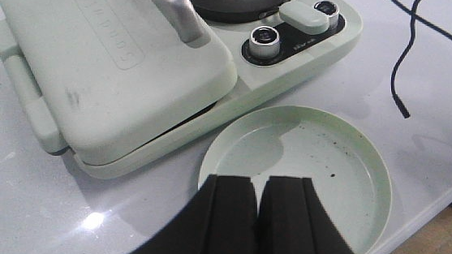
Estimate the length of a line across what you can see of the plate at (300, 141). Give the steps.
Real span ≈ 17.9 cm
Edge pixels: (223, 130), (390, 206)
Span in pixels = √((390 − 223)² + (206 − 130)²) = 183 px
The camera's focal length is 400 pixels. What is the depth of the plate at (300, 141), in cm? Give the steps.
Depth = focal length × real span ÷ span in pixels = 400 × 17.9 ÷ 183 = 39.1 cm
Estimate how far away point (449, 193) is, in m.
0.40
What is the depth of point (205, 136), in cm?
43.6
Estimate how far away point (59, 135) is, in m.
0.34
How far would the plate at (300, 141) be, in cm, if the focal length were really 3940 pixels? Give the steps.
Depth = focal length × real span ÷ span in pixels = 3940 × 17.9 ÷ 183 = 385.4 cm
